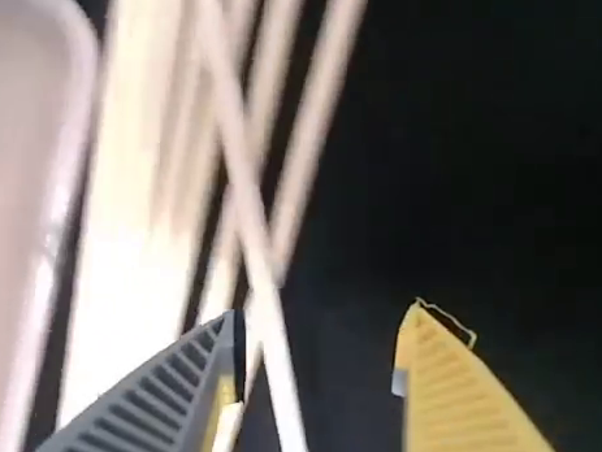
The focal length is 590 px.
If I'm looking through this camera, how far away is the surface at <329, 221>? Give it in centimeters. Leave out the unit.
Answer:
13.9
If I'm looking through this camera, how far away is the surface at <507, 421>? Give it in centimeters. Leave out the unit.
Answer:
9.6
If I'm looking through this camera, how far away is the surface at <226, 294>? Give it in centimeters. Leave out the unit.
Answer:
14.8
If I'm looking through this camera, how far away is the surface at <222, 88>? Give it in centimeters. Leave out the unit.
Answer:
13.8
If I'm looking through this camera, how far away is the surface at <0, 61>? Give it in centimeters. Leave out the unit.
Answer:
14.6
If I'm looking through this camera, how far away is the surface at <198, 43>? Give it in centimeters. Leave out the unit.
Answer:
13.8
